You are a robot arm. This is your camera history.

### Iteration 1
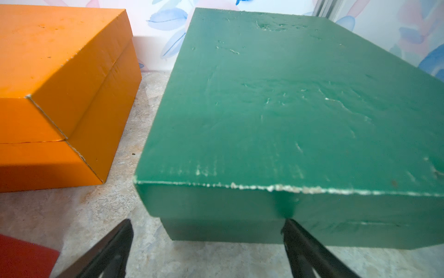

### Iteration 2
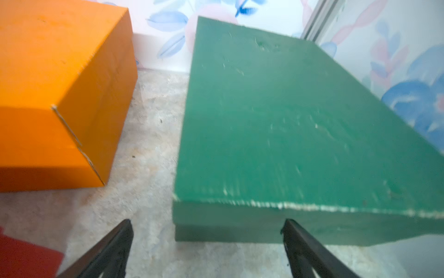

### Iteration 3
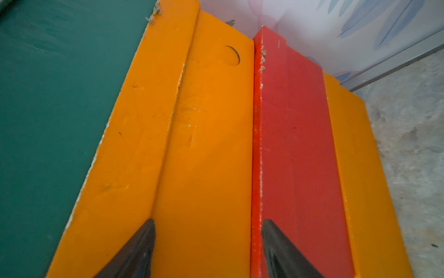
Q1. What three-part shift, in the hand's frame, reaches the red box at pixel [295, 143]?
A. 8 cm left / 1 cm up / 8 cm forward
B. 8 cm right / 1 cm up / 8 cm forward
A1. B

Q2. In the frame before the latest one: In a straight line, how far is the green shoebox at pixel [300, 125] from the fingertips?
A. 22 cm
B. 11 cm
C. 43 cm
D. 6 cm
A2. B

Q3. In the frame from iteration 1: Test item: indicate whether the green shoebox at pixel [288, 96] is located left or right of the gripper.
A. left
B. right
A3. B

